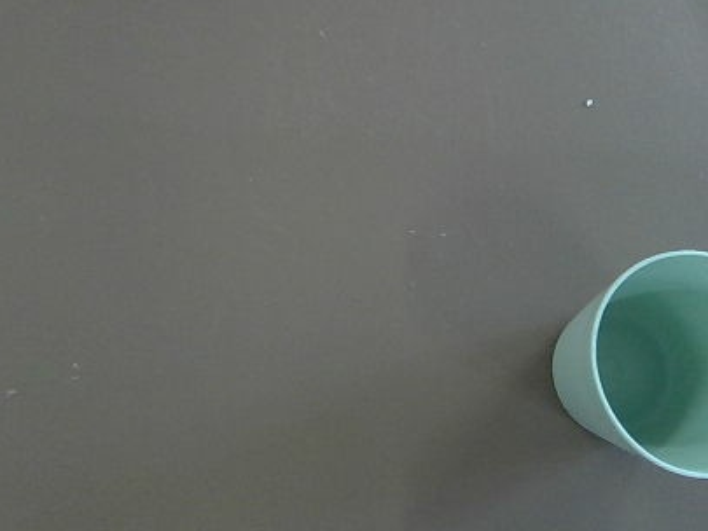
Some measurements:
(1) Can you estimate how far pixel <658, 180> is from pixel <539, 42> in millimetres? A rough figure will do.
Solution: 85 mm
(2) Is pixel <658, 180> at less than 700 mm from the camera?
Solution: yes
(3) Distance from pixel <673, 128> to pixel <423, 355> in millimetres? A rough figure will do.
Solution: 160 mm
(4) Please tell me the depth of pixel <423, 355> as seen from the camera. Give it in millimetres. A rough figure will do.
Solution: 344 mm
(5) distance from camera to pixel <448, 199> in millimetres? A rough figure will do.
Solution: 356 mm
